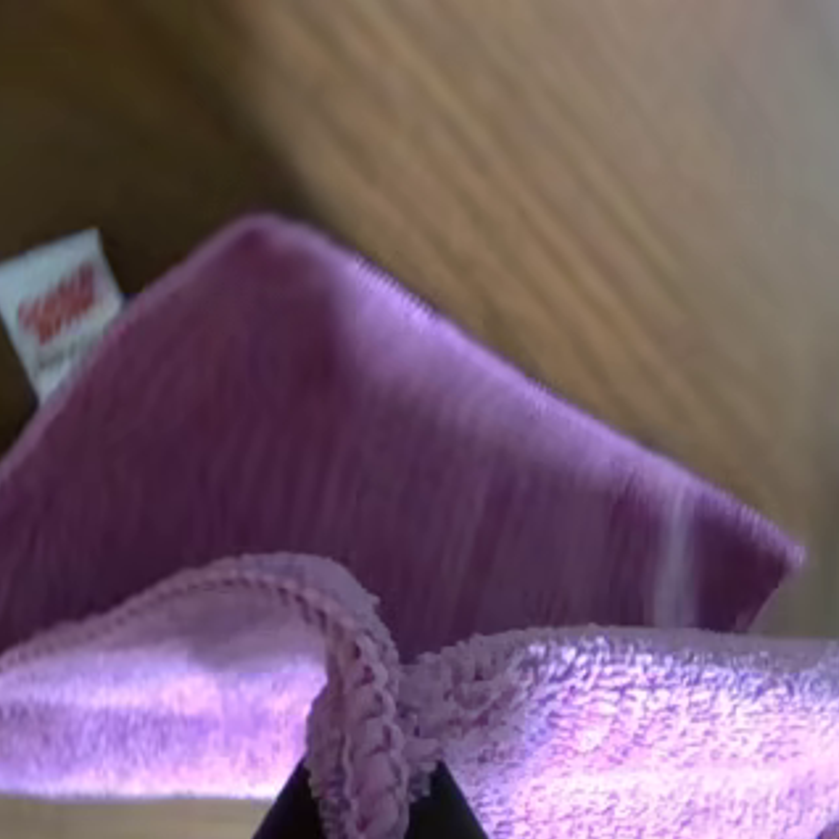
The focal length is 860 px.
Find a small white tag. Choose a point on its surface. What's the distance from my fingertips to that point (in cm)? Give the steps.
Where the fingertips would meet: pixel (355, 777), depth: about 9.5 cm
Small white tag: pixel (54, 288), depth: about 15.3 cm
Forward = object depth - fingertip depth = 15.3 - 9.5 = 5.8 cm
Right of the fingertips: about -5.5 cm
Down from the fingertips: about -6.7 cm
Straight-line distance = sqrt(forward^2 + right^2 + down^2) = sqrt(5.8^2 + (-5.5)^2 + (-6.7)^2) = 10.4 cm
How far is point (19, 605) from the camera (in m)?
0.15
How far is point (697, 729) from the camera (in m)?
0.19
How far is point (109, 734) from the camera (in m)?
0.16
